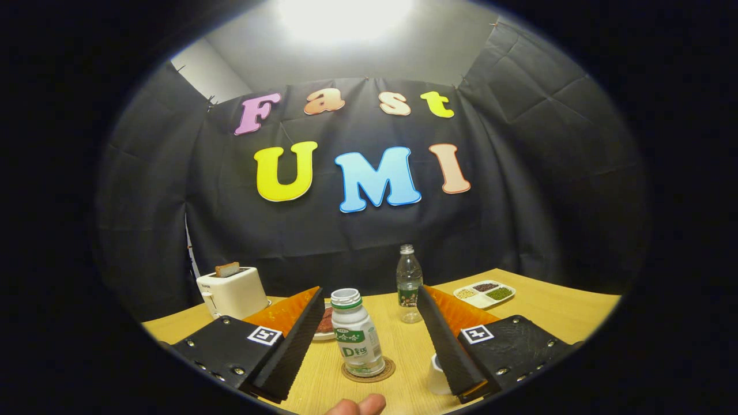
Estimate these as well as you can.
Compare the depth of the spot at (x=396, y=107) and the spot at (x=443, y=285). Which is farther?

The spot at (x=396, y=107).

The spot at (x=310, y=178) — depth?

78.2 centimeters.

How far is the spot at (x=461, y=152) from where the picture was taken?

85.5 centimeters.

